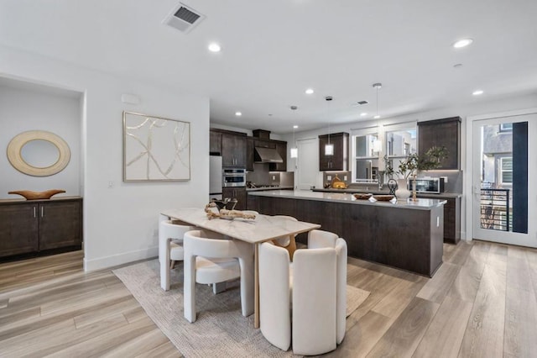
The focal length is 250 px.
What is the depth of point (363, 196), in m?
4.05
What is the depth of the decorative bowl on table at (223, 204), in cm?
306.8
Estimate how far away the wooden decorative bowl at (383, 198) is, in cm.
371.2
